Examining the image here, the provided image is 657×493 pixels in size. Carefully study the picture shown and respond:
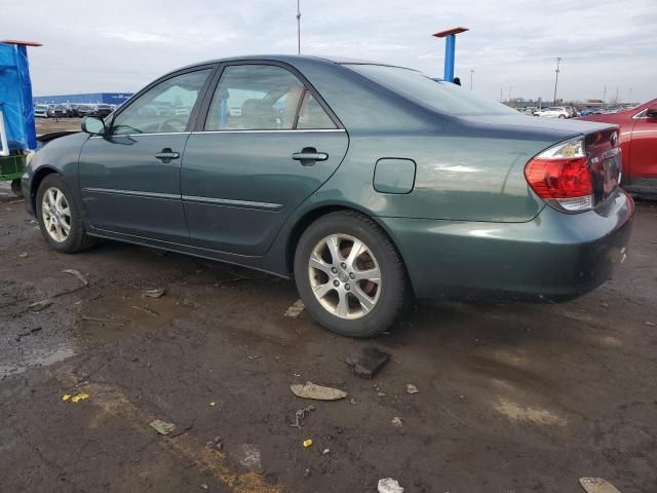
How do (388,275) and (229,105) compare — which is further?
(229,105)

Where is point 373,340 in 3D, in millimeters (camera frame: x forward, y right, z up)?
(3145, 262, -550)

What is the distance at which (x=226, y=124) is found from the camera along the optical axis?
3.54 m

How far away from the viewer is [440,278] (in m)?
2.77

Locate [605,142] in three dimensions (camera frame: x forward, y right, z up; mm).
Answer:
(2902, 1496, 563)

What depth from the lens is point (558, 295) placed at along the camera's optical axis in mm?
2561

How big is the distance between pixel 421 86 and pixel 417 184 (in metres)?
0.92

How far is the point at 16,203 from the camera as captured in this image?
7820 millimetres

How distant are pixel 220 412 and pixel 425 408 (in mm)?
934

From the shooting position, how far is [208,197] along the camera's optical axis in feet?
11.5

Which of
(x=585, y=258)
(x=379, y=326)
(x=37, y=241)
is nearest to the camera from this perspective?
(x=585, y=258)

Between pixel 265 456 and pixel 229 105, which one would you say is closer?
pixel 265 456

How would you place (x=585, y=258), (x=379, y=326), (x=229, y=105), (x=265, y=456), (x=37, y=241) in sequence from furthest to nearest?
(x=37, y=241) > (x=229, y=105) > (x=379, y=326) > (x=585, y=258) > (x=265, y=456)

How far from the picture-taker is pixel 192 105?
12.3 feet

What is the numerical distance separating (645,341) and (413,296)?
141 cm

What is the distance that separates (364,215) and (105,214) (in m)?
2.41

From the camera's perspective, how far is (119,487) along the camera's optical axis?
1948mm

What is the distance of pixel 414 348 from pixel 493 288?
25.0 inches

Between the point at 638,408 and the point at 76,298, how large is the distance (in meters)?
3.50

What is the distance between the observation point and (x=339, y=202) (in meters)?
2.94

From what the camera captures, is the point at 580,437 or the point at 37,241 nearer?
the point at 580,437

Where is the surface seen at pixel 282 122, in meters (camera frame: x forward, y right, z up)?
(3.27, -0.28, 0.75)

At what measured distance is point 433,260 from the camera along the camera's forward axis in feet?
8.99
